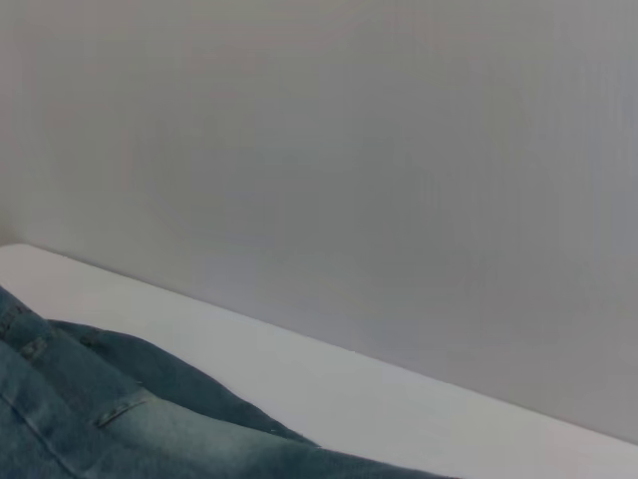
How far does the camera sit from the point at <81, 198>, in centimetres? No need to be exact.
Looking through the camera, the point at <81, 198> is about 64 cm away.

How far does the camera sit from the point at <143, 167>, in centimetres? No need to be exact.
Looking through the camera, the point at <143, 167> is about 55 cm away.

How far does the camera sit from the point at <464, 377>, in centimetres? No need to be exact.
Looking through the camera, the point at <464, 377> is about 43 cm away.

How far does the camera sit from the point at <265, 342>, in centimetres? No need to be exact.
Looking through the camera, the point at <265, 342> is about 50 cm away.

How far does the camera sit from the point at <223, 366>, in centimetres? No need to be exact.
Looking through the camera, the point at <223, 366> is about 47 cm away.

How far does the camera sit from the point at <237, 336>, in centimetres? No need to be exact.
Looking through the camera, the point at <237, 336> is about 51 cm away.

